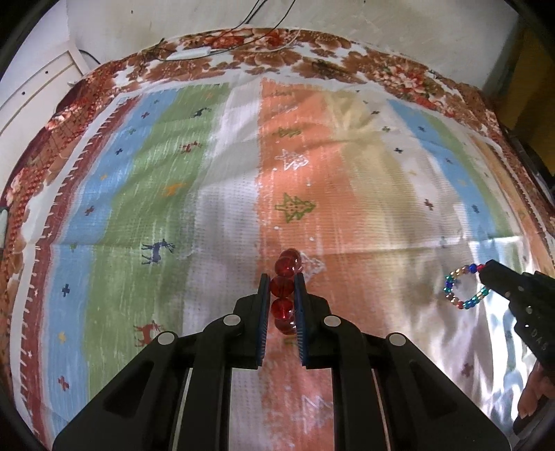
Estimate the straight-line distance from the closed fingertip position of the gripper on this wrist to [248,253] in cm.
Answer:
7.3

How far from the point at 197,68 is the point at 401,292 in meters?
0.667

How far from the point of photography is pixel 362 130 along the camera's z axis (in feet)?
1.057

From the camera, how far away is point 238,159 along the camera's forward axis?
10.05 inches

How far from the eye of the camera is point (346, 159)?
0.276 metres

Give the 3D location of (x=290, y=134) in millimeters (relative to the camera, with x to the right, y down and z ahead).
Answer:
(13, -139, 291)

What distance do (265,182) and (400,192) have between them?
0.178m

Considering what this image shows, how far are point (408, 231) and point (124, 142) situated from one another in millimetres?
447

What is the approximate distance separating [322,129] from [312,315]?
0.305 m

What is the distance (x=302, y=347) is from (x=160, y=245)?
17.7 cm

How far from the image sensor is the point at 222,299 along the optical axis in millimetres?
170

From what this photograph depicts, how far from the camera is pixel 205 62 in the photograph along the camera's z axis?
44.5 centimetres

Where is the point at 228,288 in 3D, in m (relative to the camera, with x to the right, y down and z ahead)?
(-0.046, 0.051, 0.176)

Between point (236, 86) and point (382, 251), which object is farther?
point (236, 86)

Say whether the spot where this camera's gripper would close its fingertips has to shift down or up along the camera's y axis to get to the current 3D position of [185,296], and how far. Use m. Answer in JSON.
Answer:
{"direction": "down", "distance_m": 0.024}

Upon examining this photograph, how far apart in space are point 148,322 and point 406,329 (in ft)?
0.789

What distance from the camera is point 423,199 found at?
0.818 feet

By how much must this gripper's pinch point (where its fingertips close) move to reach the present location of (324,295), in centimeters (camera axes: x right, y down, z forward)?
(3.9, 2.4, 5.2)

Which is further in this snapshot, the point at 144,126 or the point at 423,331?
the point at 144,126

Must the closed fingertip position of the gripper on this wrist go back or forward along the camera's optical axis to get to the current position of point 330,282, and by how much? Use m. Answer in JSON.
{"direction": "forward", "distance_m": 0.059}

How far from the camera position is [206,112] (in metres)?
0.306

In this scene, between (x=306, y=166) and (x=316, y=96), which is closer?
(x=306, y=166)

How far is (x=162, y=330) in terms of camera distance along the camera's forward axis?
0.147 m

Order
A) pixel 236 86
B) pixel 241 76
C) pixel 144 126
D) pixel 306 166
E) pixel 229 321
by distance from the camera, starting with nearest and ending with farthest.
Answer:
pixel 229 321 < pixel 306 166 < pixel 144 126 < pixel 236 86 < pixel 241 76

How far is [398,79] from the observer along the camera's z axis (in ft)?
1.658

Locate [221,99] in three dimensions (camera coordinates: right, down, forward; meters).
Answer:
(-0.111, -0.240, 0.330)

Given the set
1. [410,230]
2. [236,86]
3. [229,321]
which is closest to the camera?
[229,321]
